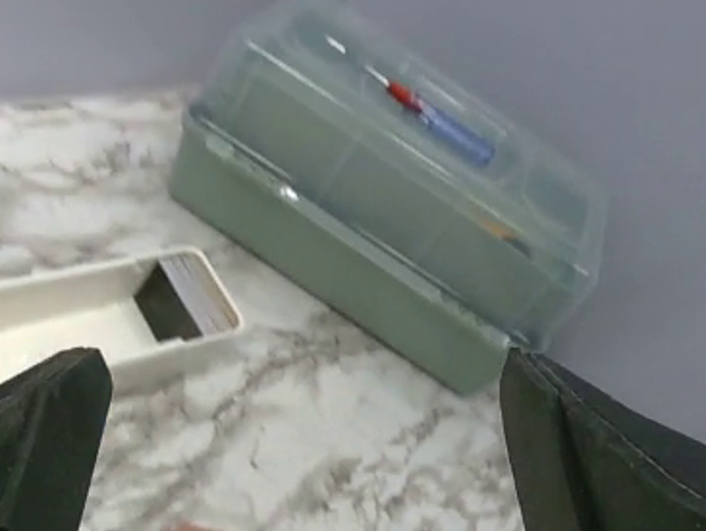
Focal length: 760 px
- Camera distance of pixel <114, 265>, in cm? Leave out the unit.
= 64.3
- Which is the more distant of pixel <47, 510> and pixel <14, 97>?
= pixel <14, 97>
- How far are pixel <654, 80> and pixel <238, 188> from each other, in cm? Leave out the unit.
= 44.0
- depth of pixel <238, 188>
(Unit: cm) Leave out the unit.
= 74.9
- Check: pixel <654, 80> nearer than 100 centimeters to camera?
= yes
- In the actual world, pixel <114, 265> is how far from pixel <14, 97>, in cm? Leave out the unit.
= 28.5
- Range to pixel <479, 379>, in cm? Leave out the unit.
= 78.4
